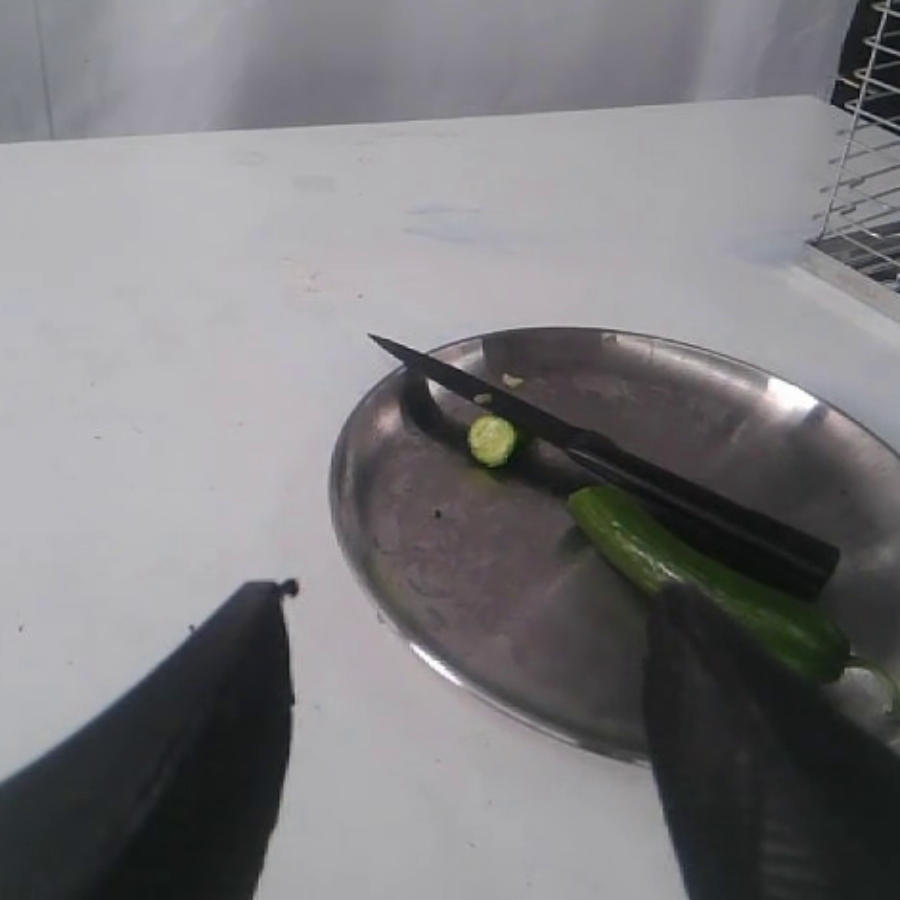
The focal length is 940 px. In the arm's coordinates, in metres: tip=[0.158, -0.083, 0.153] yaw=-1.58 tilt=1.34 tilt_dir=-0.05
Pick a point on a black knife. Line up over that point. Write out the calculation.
Black knife: pixel (653, 489)
Spot straight below the gripper: below the image
Offset right in the image ≈ 0.095 m
Offset up in the image ≈ 0.207 m
Image right, in the arm's axes = (cos(yaw), sin(yaw)) = (cos(-1.58), sin(-1.58)) = (-0.009, -1.000)
Image up, in the arm's axes = (-sin(yaw), cos(yaw)) = (1.000, -0.009)
Move = offset right × image right + offset up × image up = 0.095 × (-0.009, -1.000) + 0.207 × (1.000, -0.009) = (0.206, -0.097) m
Goal = tip + move = (0.158, -0.083) + (0.206, -0.097) = (0.364, -0.180) m
Distance to move = √(0.206² + (-0.097)²) = 0.228 m
Lined up already (within 0.02 m)? 0.228 ≥ 0.02, so no
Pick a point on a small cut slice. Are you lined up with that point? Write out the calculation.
Small cut slice: pixel (493, 441)
Spot straight below the gripper: below the image
Offset right in the image ≈ 0.033 m
Offset up in the image ≈ 0.234 m
Image right, in the arm's axes = (cos(yaw), sin(yaw)) = (cos(-1.58), sin(-1.58)) = (-0.009, -1.000)
Image up, in the arm's axes = (-sin(yaw), cos(yaw)) = (1.000, -0.009)
Move = offset right × image right + offset up × image up = 0.033 × (-0.009, -1.000) + 0.234 × (1.000, -0.009) = (0.234, -0.035) m
Goal = tip + move = (0.158, -0.083) + (0.234, -0.035) = (0.392, -0.118) m
Distance to move = √(0.234² + (-0.035)²) = 0.237 m
Lined up (within 0.02 m)? 0.237 ≥ 0.02, so no
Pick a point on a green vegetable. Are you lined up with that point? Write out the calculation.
Green vegetable: pixel (694, 573)
Spot straight below the gripper: below the image
Offset right in the image ≈ 0.098 m
Offset up in the image ≈ 0.153 m
Image right, in the arm's axes = (cos(yaw), sin(yaw)) = (cos(-1.58), sin(-1.58)) = (-0.009, -1.000)
Image up, in the arm's axes = (-sin(yaw), cos(yaw)) = (1.000, -0.009)
Move = offset right × image right + offset up × image up = 0.098 × (-0.009, -1.000) + 0.153 × (1.000, -0.009) = (0.152, -0.099) m
Goal = tip + move = (0.158, -0.083) + (0.152, -0.099) = (0.310, -0.182) m
Distance to move = √(0.152² + (-0.099)²) = 0.181 m
Lined up (within 0.02 m)? 0.181 ≥ 0.02, so no
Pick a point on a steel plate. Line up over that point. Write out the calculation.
Steel plate: pixel (426, 537)
Spot straight below the gripper: below the image
Offset right in the image ≈ 0.007 m
Offset up in the image ≈ 0.182 m
Image right, in the arm's axes = (cos(yaw), sin(yaw)) = (cos(-1.58), sin(-1.58)) = (-0.009, -1.000)
Image up, in the arm's axes = (-sin(yaw), cos(yaw)) = (1.000, -0.009)
Move = offset right × image right + offset up × image up = 0.007 × (-0.009, -1.000) + 0.182 × (1.000, -0.009) = (0.182, -0.009) m
Goal = tip + move = (0.158, -0.083) + (0.182, -0.009) = (0.340, -0.092) m
Distance to move = √(0.182² + (-0.009)²) = 0.182 m
Lined up already (within 0.02 m)? 0.182 ≥ 0.02, so no
